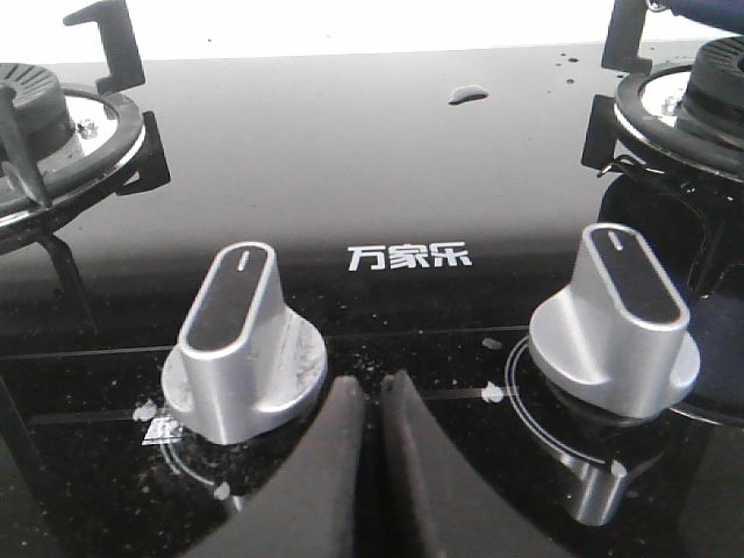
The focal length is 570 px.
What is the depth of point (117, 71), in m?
0.355
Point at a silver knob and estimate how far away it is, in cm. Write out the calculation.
Location: (610, 340)
Opposite edges: (583, 398), (662, 269)
Span in the image = √((662 - 583)² + (398 - 269)²) = 151 px
Actual span ≈ 3.7 cm
Distance from the camera = focal length × actual span / span in the image = 570 × 3.7 / 151 = 14.0 cm
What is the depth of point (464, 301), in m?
0.200
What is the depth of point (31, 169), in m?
0.235
